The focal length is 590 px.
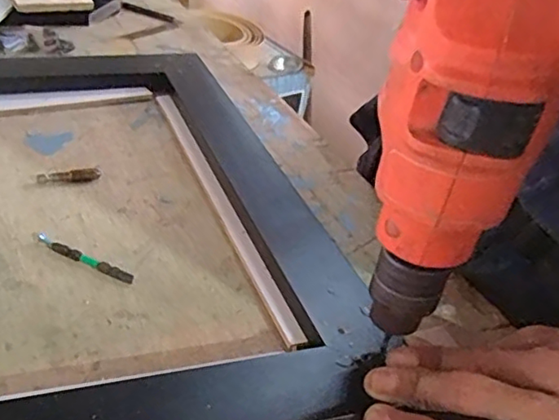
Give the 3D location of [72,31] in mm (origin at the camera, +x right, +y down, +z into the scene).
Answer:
(-242, -207, 688)

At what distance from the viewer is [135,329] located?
323 mm

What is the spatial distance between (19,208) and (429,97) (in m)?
0.292

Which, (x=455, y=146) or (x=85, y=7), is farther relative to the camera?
(x=85, y=7)

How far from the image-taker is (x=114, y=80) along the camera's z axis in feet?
1.861

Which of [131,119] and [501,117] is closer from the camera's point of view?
[501,117]

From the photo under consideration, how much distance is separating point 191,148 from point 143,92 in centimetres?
10.7

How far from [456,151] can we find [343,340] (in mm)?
129

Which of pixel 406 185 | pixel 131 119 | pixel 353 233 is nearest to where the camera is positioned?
pixel 406 185

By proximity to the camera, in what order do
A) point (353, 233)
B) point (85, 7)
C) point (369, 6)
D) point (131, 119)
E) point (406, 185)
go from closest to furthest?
point (406, 185)
point (353, 233)
point (131, 119)
point (85, 7)
point (369, 6)

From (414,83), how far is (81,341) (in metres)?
0.211

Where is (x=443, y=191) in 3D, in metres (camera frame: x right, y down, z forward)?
(0.062, -0.006, 0.239)

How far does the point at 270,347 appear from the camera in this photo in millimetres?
329

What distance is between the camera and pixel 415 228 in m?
0.252

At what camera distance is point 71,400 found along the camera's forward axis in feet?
0.832

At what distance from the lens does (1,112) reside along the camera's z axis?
1.653 feet

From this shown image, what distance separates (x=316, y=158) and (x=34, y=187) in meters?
0.236

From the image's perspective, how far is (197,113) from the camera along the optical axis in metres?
0.553

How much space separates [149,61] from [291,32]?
1.087 metres

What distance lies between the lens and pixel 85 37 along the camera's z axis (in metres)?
0.680

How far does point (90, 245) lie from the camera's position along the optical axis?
0.377 m

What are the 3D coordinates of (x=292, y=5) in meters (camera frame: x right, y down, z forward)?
(0.025, -0.516, 1.599)

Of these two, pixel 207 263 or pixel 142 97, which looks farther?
pixel 142 97
